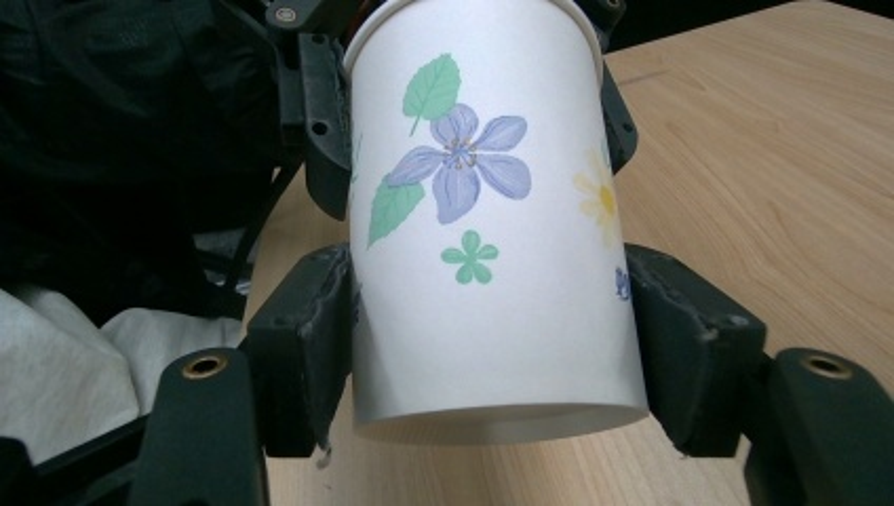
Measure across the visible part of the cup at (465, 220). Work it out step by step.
Real size ≈ 5.2 cm
Opposite edges: (351, 224), (618, 216)
Size in pixels = sqrt((618 - 351)^2 + (224 - 216)^2) = 267 px
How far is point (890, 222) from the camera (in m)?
0.26
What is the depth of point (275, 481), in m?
0.22
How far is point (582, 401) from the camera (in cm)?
6.8
